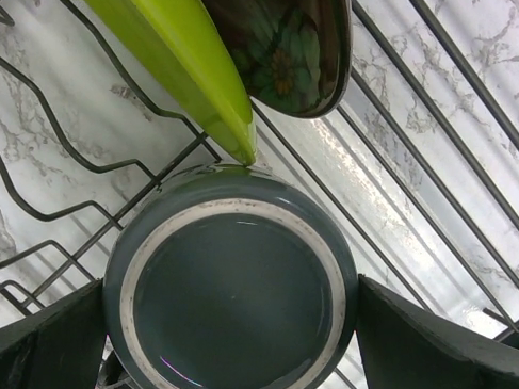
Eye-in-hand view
Only counting the approach direction, the lime-green plate @ 158,17 is forward of the fingertip plane by 0.7 cm.
Straight-line range from the fingertips to the dish rack @ 25,300: 15.5 cm.
Horizontally, the lime-green plate @ 158,17 is offset from the gripper to the left.
